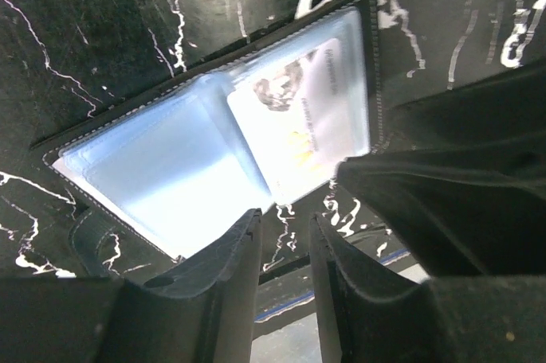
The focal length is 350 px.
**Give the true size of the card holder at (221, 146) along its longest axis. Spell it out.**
Sixteen centimetres

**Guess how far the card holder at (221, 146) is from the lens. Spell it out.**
Sixteen centimetres

